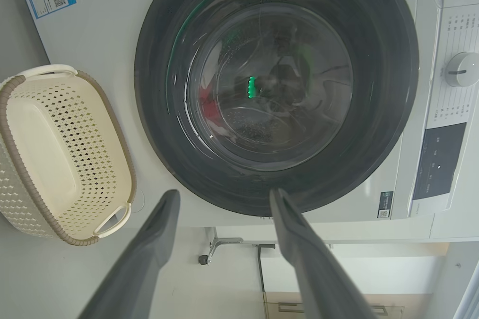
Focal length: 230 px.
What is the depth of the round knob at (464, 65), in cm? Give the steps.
Actual size ≈ 5.4 cm
Opposite edges: (464, 51), (464, 87)
Apparent size = 87 - 51 = 36 px
Depth = focal length * actual size / apparent size = 230 * 5.4 / 36 = 34.5 cm
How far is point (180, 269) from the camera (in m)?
1.05
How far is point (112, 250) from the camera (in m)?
0.63
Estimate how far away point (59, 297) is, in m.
0.46
